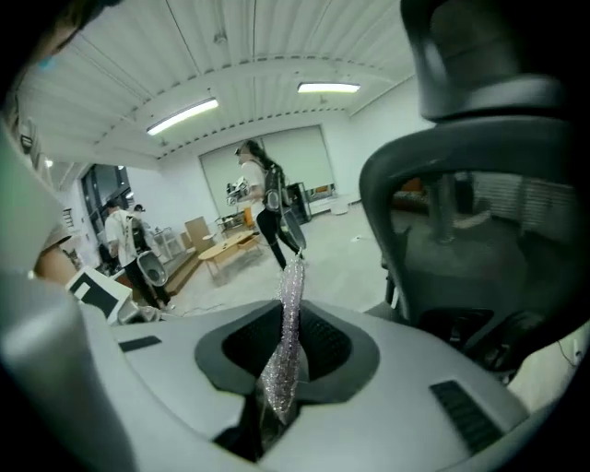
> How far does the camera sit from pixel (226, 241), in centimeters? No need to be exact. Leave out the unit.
216
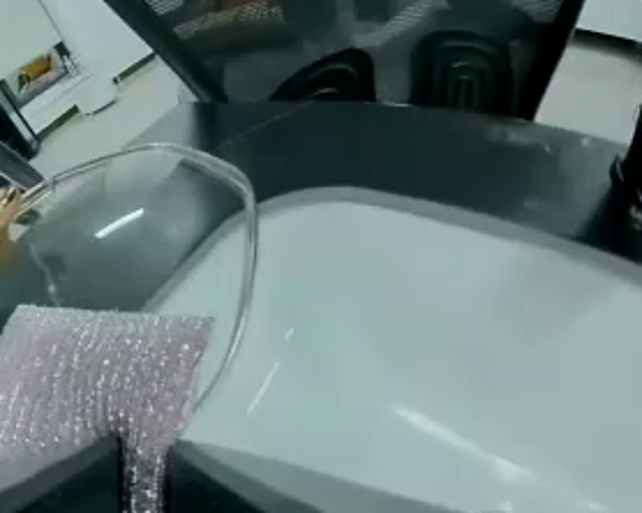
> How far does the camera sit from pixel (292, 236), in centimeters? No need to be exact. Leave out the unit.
19
